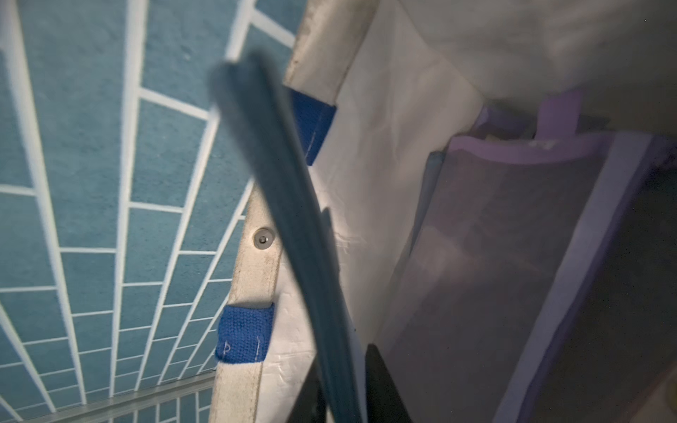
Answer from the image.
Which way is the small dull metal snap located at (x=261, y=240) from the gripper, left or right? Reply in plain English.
Going by the photo, left.

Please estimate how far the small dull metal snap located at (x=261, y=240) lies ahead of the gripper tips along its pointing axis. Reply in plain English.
77 mm from the fingertips.

